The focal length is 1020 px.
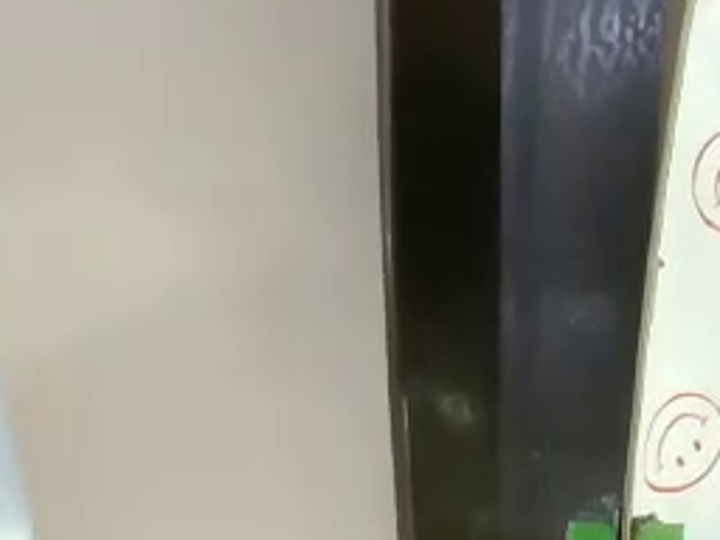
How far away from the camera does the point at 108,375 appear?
508mm

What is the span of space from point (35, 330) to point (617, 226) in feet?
0.977

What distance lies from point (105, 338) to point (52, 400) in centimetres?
5.4

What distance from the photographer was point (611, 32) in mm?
374

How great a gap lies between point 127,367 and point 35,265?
69mm

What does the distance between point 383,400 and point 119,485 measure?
6.37 inches

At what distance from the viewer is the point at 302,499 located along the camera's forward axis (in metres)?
0.503

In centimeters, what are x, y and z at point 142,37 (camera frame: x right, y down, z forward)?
(-10.0, -10.2, 44.4)

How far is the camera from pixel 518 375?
429mm

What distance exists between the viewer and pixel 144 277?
1.586ft

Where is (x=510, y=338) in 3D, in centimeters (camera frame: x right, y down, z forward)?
(6.3, 2.9, 42.5)

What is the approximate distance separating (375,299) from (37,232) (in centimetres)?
17.4

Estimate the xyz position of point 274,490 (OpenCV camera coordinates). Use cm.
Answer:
(-4.5, 11.0, 50.6)

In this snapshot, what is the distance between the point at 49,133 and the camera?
47.2 centimetres

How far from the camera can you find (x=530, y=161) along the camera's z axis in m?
0.400

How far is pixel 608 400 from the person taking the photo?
16.63 inches

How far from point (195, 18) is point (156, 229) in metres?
0.100

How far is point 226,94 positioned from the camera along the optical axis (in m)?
0.443
